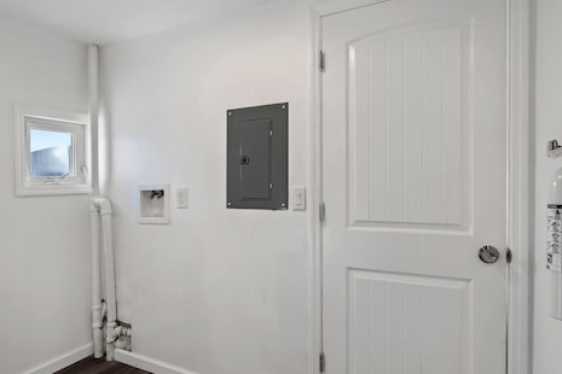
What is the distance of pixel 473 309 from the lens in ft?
4.98

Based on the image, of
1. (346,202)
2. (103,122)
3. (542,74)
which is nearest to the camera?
(542,74)

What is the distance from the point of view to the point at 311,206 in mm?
1850

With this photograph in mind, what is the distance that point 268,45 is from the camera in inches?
78.7

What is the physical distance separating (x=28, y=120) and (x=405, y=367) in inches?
107

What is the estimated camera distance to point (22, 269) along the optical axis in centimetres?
226

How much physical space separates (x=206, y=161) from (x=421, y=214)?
4.21ft

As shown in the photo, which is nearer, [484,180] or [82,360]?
[484,180]

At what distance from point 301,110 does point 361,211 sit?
2.03 ft

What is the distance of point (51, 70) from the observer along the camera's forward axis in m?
2.45

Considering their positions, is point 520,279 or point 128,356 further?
point 128,356

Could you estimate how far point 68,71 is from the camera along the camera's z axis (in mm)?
2554

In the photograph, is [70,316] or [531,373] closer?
[531,373]

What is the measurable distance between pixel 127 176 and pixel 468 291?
2232 millimetres

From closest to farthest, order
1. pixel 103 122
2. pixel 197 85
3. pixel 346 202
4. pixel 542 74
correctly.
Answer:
pixel 542 74, pixel 346 202, pixel 197 85, pixel 103 122

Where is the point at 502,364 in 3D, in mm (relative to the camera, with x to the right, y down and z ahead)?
(910, 734, 1455)

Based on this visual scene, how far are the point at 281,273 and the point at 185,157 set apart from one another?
0.97 meters

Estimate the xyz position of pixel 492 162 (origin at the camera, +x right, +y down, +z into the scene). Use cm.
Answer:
(87, -10, 149)

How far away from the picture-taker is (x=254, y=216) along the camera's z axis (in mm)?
2039

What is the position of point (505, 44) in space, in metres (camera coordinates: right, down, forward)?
(0.91, -0.58, 1.47)

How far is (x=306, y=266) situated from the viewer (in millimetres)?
1889

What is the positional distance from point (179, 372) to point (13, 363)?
1.03 meters

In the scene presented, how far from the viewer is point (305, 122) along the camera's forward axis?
1.88 m
